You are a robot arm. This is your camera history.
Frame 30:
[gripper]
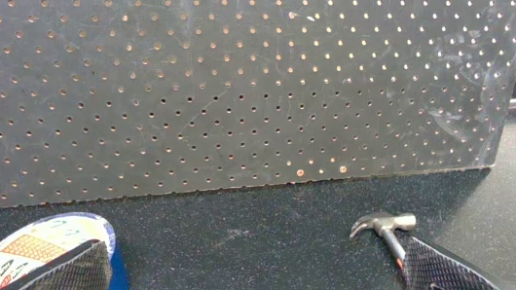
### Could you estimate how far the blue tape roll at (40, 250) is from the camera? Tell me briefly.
Its depth is about 234 millimetres.

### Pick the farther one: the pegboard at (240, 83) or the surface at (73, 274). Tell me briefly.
The pegboard at (240, 83) is the farther one.

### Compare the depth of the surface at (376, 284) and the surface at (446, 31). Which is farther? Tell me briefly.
the surface at (446, 31)

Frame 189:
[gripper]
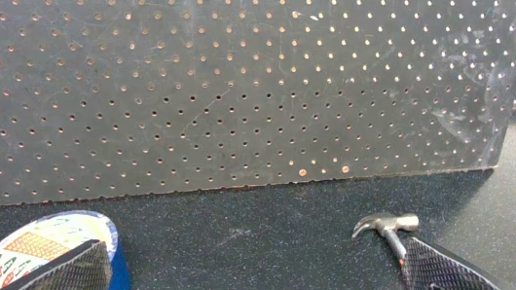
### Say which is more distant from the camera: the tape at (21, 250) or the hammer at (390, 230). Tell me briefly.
Farther: the hammer

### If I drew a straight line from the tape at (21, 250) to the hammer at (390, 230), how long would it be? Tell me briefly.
About 299 millimetres, straight-line.

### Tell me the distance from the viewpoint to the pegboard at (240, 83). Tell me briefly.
Maybe 317 millimetres.

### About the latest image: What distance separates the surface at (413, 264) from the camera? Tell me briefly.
Looks like 93 millimetres.

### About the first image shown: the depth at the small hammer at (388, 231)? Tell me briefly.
About 292 millimetres.

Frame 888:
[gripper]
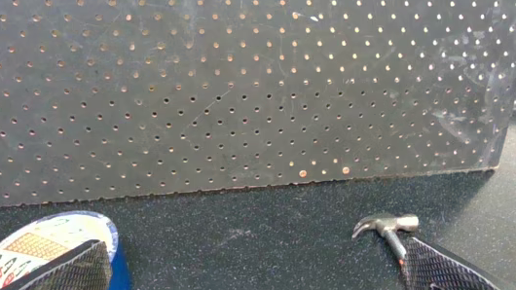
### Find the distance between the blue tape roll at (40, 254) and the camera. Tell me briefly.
Estimated at 233 millimetres.

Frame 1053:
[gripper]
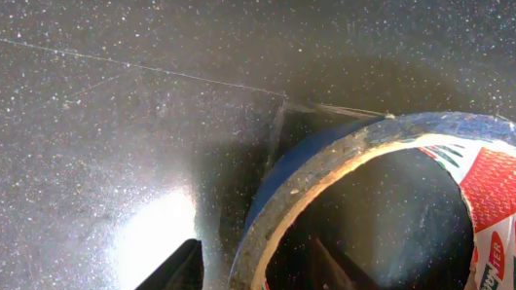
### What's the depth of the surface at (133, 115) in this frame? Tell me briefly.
About 118 millimetres.

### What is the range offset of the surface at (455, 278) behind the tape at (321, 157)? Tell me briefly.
Around 49 millimetres deeper.

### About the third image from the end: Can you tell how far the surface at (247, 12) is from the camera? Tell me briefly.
Close to 294 millimetres.

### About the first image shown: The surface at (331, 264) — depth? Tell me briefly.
I'd estimate 275 millimetres.

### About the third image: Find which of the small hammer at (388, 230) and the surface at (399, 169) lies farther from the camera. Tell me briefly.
Probably the surface at (399, 169).

